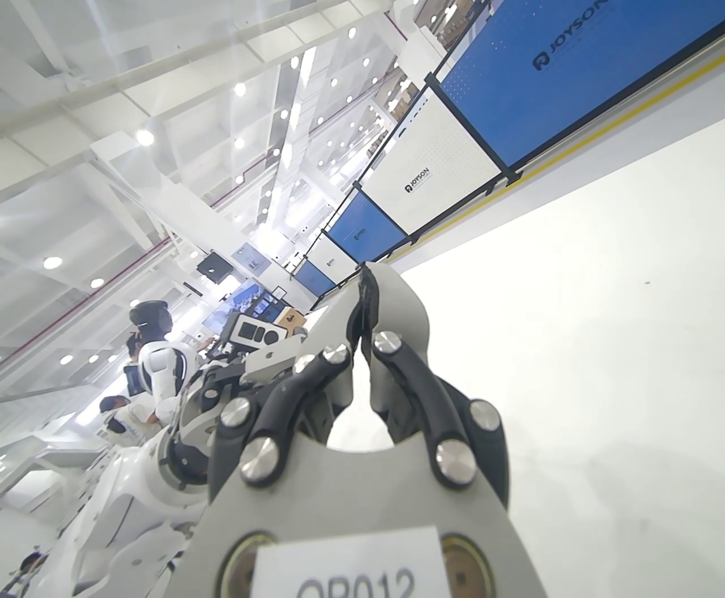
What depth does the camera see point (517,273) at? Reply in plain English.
Around 0.36 metres.
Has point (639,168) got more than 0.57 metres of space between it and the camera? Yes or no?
No.
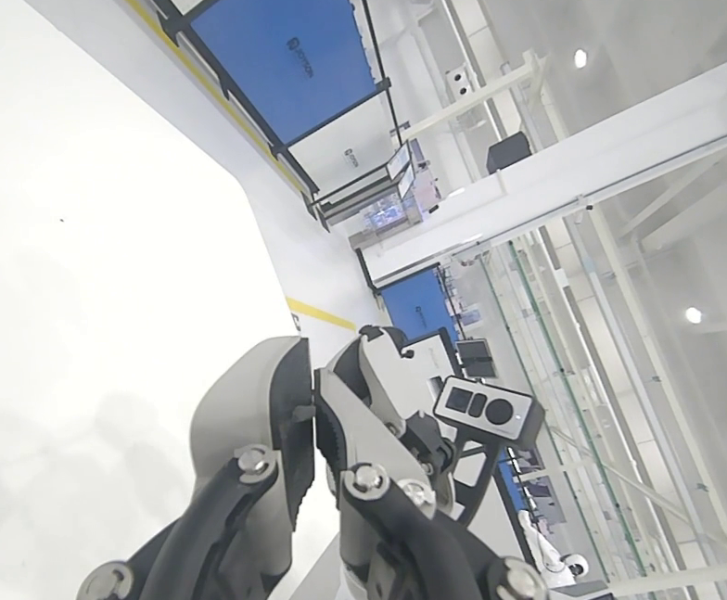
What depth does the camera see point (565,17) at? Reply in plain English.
Around 4.13 metres.
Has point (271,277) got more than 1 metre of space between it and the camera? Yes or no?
No.
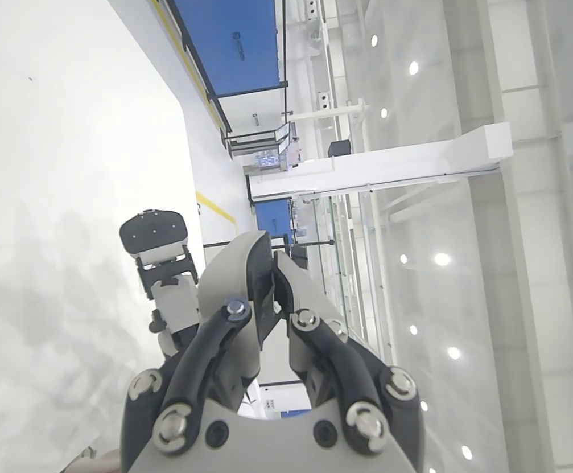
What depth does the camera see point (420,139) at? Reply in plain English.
Around 3.53 metres.
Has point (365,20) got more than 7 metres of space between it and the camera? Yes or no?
No.
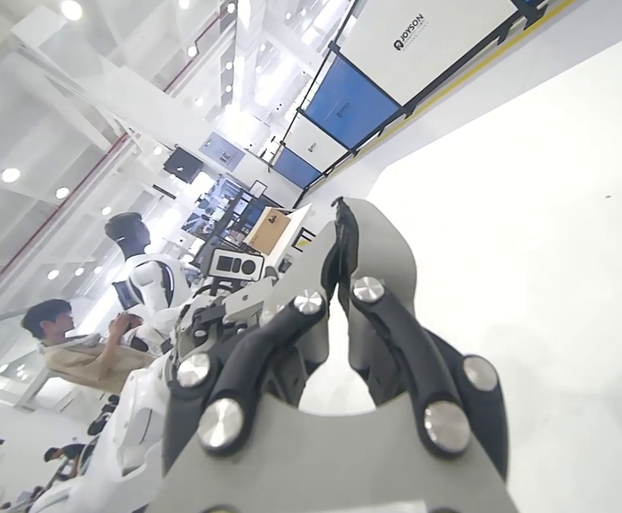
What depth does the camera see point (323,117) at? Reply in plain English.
Around 3.79 metres.
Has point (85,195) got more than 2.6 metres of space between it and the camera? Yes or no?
Yes.
